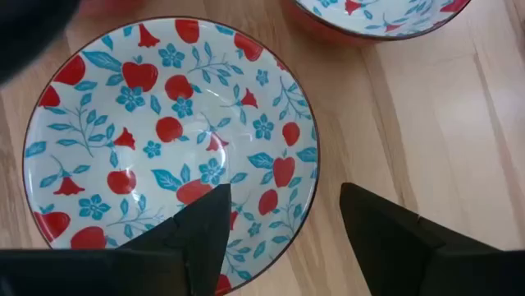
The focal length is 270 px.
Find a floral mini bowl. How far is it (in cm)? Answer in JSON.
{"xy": [172, 113], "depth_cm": 14.5}
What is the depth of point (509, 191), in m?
0.179
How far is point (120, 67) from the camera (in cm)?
12.2
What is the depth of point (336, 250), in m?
0.165
